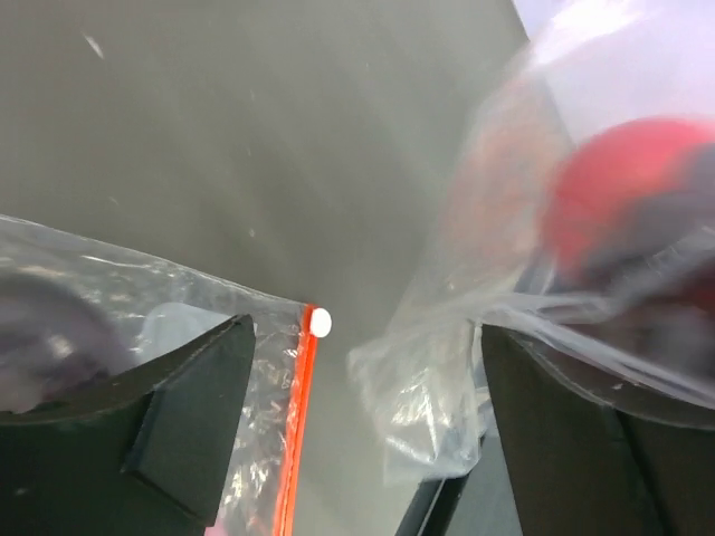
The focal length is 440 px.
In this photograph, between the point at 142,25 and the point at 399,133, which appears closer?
the point at 142,25

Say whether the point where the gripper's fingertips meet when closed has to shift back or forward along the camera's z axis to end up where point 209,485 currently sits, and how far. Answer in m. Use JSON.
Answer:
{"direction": "back", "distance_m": 0.040}

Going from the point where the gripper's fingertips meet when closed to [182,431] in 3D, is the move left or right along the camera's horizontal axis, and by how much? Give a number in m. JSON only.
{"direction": "left", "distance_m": 0.040}

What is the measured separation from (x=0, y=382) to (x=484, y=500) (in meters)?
0.32

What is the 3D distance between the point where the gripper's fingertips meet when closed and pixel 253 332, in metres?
0.04

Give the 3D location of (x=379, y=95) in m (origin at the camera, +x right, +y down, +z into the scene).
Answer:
(0.012, -0.132, 0.333)

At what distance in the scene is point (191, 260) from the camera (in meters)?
0.21

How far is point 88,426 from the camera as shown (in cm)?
6.3

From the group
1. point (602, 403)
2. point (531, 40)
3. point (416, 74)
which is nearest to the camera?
point (602, 403)

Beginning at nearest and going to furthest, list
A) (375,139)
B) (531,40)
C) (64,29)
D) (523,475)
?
1. (523,475)
2. (64,29)
3. (375,139)
4. (531,40)

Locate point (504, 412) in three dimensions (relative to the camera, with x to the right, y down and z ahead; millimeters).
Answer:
(40, 41, 124)

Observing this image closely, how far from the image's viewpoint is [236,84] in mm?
246

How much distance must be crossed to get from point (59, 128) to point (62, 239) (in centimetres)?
4.8

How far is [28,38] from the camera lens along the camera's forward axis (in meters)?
0.18

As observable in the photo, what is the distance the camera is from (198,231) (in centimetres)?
21.6

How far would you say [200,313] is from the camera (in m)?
0.21

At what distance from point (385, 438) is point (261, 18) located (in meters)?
0.27

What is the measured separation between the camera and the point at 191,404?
9.9 centimetres

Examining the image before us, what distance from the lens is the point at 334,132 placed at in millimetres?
293

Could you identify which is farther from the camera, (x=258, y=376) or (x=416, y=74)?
(x=416, y=74)

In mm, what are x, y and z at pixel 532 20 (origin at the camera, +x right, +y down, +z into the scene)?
(229, -336, 584)

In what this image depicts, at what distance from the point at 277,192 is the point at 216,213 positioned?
4.2 centimetres

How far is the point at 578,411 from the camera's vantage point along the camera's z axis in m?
0.08

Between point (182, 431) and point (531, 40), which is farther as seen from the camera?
point (531, 40)

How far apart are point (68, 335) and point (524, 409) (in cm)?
14.1

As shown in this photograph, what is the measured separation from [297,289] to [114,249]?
0.10m

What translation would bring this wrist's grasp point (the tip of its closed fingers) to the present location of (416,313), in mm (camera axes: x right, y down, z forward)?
(37, 13, 168)
